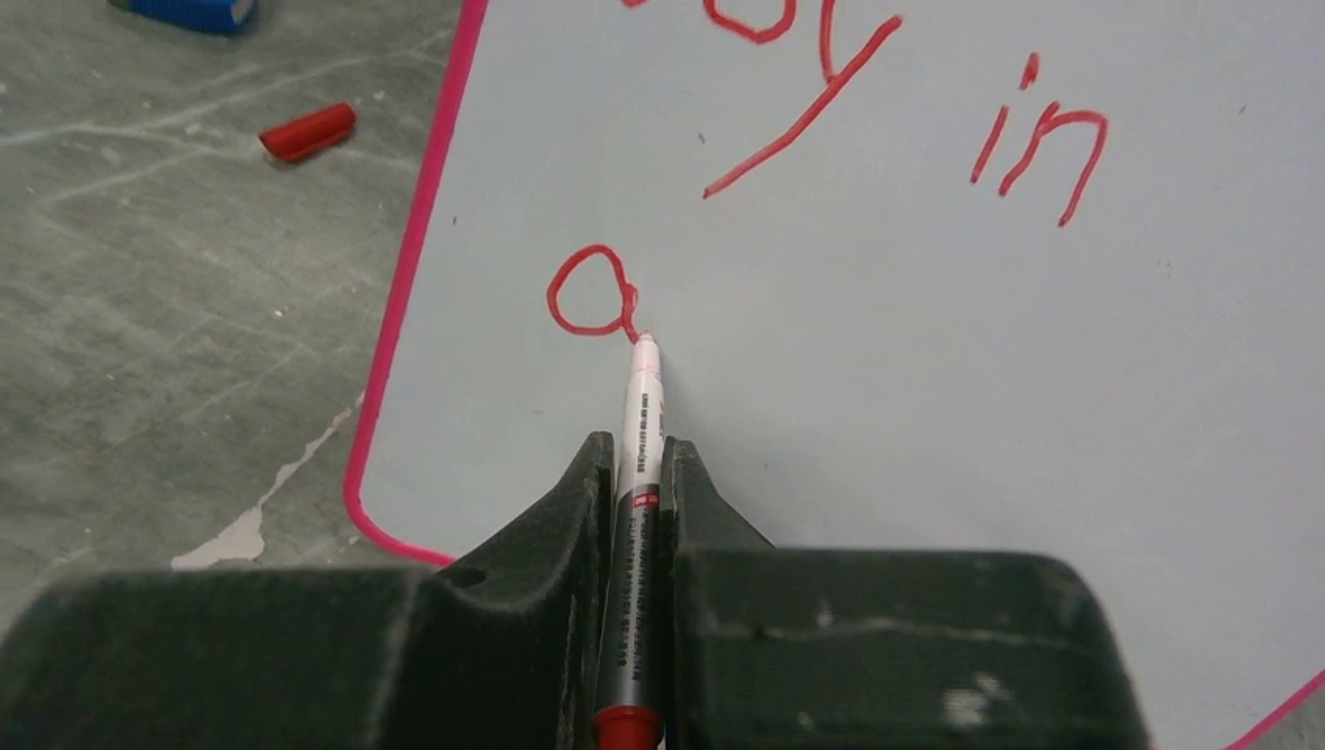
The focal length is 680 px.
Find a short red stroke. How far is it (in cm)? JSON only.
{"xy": [622, 324], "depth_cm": 20.7}
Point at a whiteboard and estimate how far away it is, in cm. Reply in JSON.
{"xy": [991, 342], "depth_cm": 21.4}
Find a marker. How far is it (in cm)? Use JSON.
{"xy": [627, 719], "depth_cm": 9.1}
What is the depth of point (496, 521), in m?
0.239
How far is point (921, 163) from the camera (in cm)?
18.8
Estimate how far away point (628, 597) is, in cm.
10.7
